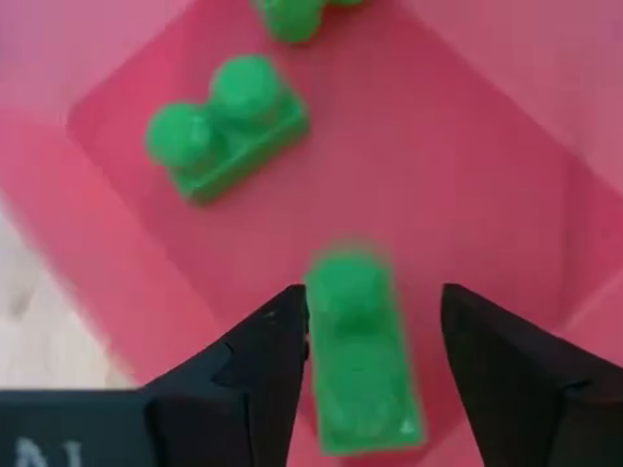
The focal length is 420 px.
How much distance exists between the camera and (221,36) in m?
0.212

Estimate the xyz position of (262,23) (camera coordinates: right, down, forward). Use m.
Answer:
(-0.024, -0.104, 0.210)

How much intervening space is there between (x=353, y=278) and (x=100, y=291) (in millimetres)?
80

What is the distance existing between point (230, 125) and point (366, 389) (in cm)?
11.5

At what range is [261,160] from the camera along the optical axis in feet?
0.621

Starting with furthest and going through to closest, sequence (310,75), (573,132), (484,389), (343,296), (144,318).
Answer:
(310,75), (573,132), (144,318), (343,296), (484,389)

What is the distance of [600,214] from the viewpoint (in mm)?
169

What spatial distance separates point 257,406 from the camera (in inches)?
2.61

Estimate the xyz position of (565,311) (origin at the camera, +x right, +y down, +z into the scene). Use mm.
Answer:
(103, 32, 164)

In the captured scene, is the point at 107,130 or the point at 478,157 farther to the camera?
the point at 107,130

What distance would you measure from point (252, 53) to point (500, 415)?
191 mm

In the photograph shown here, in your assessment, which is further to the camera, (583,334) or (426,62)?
(426,62)

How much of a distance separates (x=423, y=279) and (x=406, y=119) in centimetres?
7.3

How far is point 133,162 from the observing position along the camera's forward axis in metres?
0.206

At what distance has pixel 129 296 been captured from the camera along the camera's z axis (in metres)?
0.145

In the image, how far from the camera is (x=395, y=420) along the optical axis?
0.385 ft

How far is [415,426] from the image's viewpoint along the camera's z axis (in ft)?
0.407
